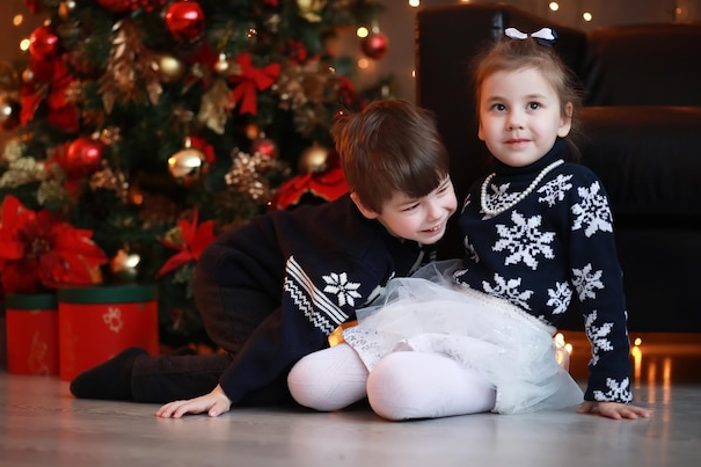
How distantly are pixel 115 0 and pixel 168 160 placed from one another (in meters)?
0.34

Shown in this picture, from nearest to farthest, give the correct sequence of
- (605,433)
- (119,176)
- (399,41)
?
(605,433) < (119,176) < (399,41)

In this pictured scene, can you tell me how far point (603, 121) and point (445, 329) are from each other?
1.49ft

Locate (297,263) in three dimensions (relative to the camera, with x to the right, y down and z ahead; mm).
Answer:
(-78, 44, 1447)

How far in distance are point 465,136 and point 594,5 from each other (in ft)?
3.78

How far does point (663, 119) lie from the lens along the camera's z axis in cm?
157

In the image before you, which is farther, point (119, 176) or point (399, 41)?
point (399, 41)

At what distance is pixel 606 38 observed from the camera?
7.25ft

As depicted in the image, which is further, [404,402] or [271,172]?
[271,172]

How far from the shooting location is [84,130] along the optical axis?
7.22ft

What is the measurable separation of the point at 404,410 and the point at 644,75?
3.78ft

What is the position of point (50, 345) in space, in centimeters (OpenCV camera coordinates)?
(-59, 22, 196)

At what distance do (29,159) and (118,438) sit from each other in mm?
1106

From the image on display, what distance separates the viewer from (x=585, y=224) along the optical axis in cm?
138

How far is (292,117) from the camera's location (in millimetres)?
2143

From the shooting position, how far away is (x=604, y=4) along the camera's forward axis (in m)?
2.63

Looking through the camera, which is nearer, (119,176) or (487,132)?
(487,132)

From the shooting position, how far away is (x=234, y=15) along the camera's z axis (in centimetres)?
208

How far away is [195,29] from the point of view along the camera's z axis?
196 centimetres

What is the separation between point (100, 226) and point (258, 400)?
798mm

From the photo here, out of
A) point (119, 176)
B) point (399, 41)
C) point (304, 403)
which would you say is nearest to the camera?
point (304, 403)

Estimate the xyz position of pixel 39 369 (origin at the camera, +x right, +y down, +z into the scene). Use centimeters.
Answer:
(-61, 27, 196)

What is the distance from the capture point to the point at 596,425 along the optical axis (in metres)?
1.28
